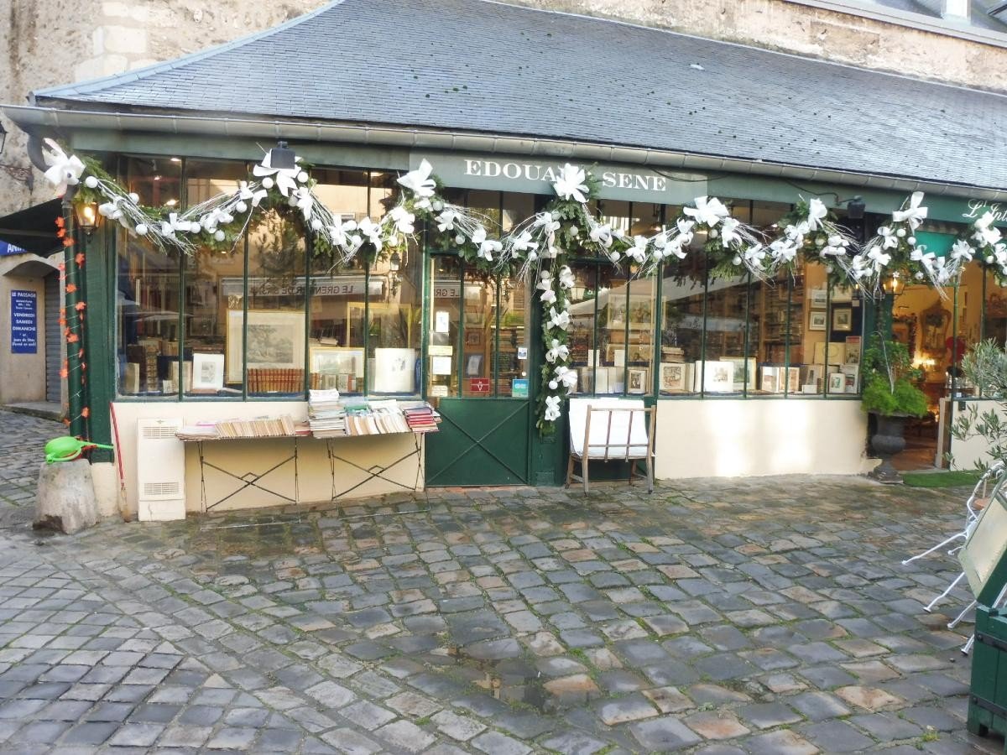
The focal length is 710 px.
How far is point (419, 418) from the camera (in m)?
6.35
